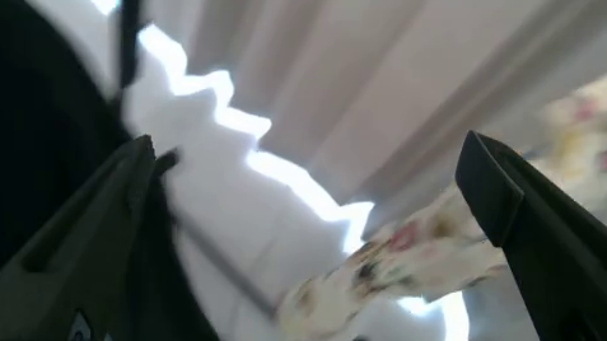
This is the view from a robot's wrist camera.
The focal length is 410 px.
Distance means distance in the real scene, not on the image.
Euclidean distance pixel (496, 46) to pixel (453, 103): 5.7in
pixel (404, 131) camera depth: 38.0in
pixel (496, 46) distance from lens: 29.7in
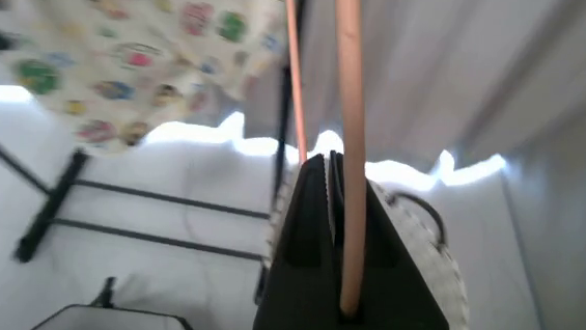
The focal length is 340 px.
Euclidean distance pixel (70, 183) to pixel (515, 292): 60.7in
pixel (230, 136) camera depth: 49.6in
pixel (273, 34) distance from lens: 23.0in
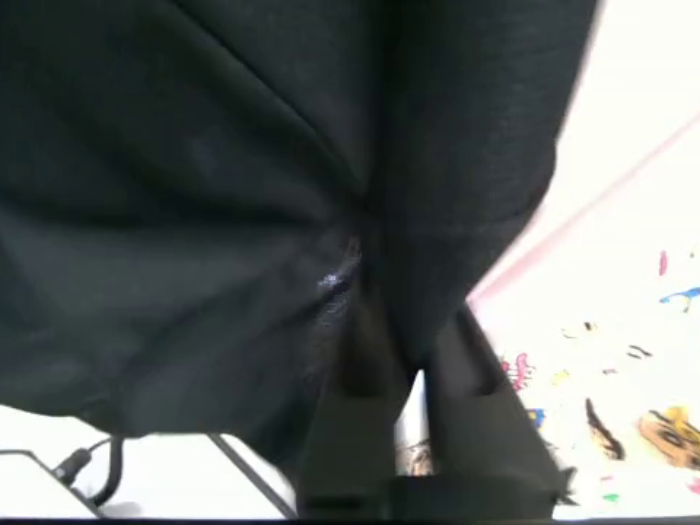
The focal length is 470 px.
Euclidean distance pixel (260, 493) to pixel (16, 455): 17.8in
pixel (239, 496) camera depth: 35.9in
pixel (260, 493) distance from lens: 36.0in
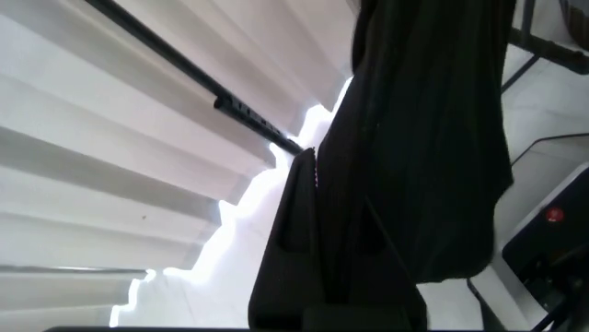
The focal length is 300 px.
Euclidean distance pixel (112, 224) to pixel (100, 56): 23.6in
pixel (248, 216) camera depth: 51.8in
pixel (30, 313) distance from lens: 48.7in
